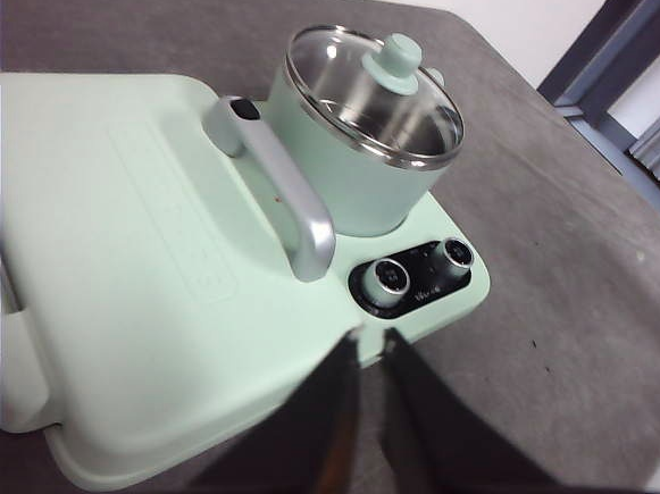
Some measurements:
In a horizontally mirrored copy of this shot, the side handle at column 235, row 127 sits on which side of the lid at column 365, row 85, left or right?
right
To bring the side handle at column 235, row 127 toward the lid at column 365, row 85, should the gripper drag it rightward in the image?
yes
